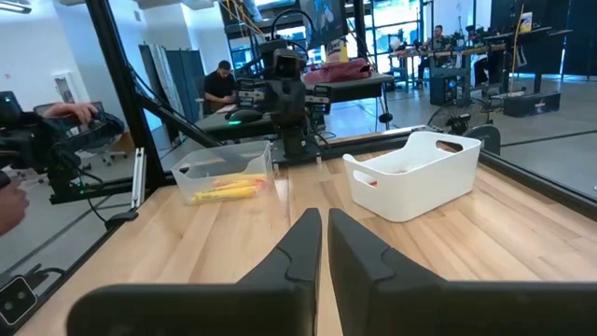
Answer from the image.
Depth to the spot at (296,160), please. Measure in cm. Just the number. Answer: 73.8
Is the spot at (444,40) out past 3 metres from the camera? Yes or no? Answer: yes
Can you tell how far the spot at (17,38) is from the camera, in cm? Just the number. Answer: 404.2
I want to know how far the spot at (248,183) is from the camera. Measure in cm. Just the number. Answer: 62.5
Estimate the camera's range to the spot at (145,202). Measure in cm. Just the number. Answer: 68.3
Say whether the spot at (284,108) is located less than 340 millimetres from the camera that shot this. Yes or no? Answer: no
